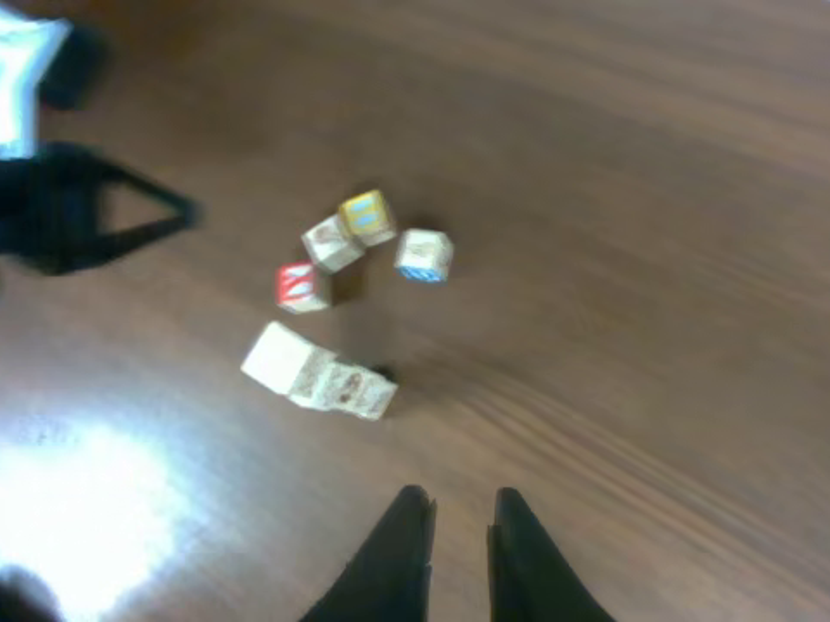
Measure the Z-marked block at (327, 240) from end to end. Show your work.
True span ≈ 3.9 cm
Edges: (317, 225), (343, 265)
Apparent span = √((343 − 317)² + (265 − 225)²) = 48 px
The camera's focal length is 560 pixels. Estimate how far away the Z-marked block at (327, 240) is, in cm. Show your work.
Depth = focal length × true span ÷ apparent span = 560 × 3.9 ÷ 48 = 45.5 cm
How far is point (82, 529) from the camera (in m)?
0.46
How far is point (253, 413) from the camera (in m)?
0.46
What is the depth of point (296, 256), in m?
0.49
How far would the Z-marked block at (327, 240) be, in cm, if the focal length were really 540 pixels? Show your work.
Depth = focal length × true span ÷ apparent span = 540 × 3.9 ÷ 48 = 43.9 cm
